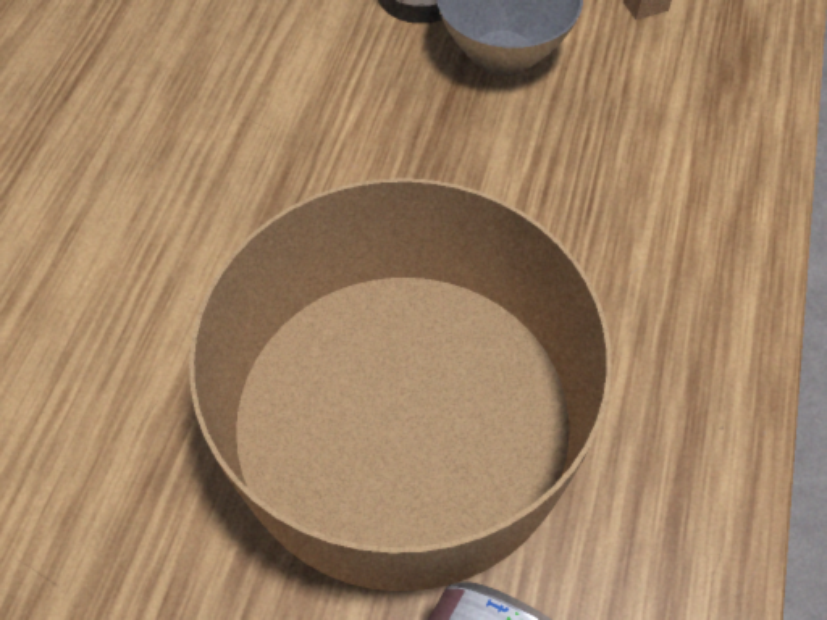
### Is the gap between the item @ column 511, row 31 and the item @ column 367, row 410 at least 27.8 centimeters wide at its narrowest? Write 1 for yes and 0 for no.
0

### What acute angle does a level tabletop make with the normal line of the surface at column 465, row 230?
3°.

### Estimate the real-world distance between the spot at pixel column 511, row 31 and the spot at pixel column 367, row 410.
28.4 centimeters.

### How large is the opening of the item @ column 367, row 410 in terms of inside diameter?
17.5 centimeters.

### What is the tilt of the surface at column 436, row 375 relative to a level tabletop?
0°.

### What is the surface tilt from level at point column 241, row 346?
85°.

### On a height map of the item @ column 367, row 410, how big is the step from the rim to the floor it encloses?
7.8 centimeters.

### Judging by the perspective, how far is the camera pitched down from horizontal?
60°.

